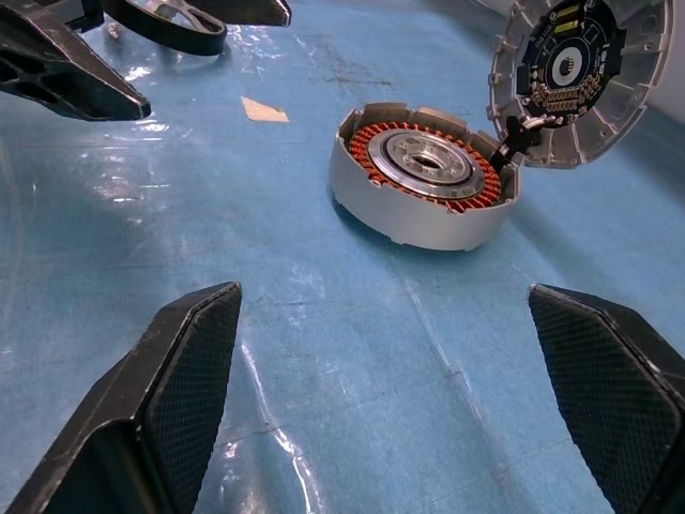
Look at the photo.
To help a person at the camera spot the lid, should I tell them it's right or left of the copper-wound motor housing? right
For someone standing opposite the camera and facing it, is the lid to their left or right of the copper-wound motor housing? left
